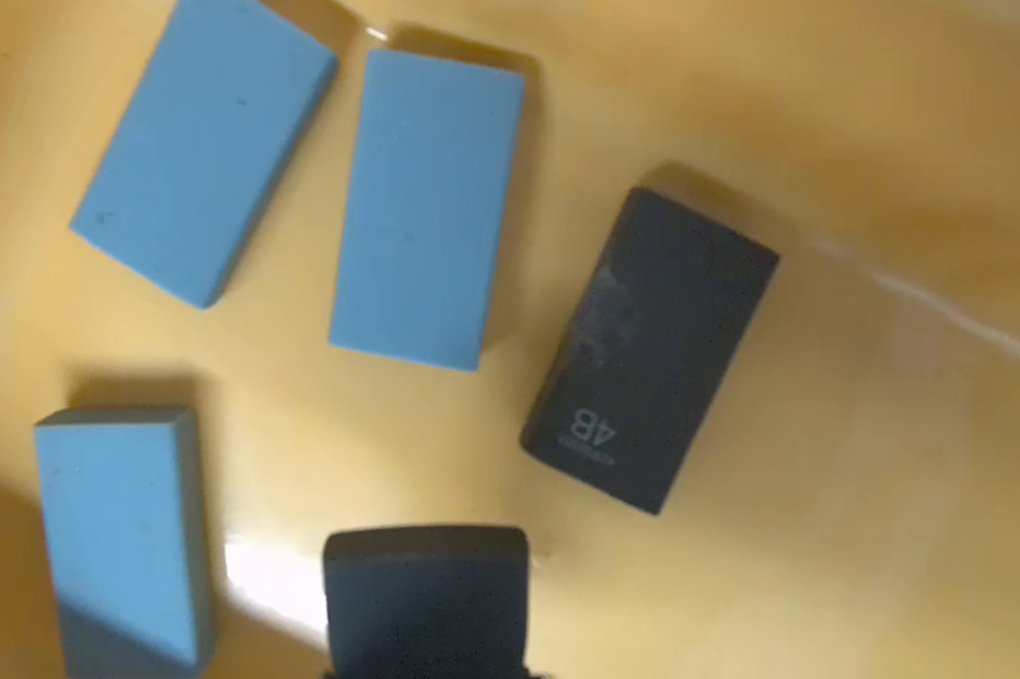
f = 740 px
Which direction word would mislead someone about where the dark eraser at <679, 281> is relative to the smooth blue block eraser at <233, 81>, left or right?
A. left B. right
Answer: A. left
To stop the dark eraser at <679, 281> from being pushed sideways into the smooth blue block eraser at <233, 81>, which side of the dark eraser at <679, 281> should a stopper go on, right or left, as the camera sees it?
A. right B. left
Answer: B. left
